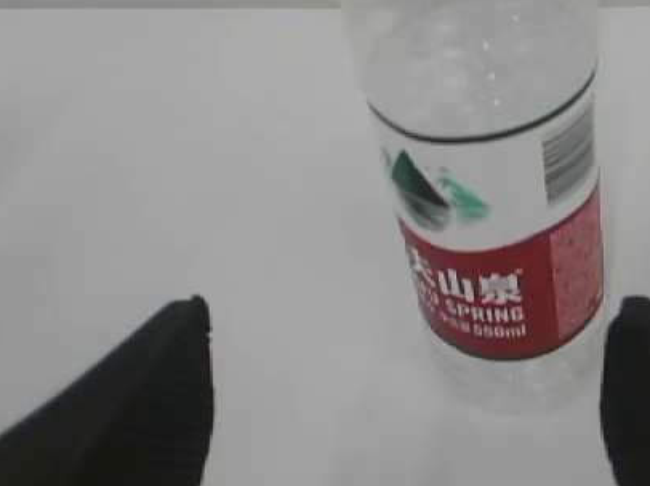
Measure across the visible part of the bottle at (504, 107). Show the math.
True size ≈ 5.5 cm
Edge pixels: (372, 111), (593, 105)
Apparent size = √((593 - 372)² + (111 - 105)²) = 221 px
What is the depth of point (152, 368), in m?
0.094
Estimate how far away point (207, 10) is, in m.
0.518
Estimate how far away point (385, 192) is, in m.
0.358
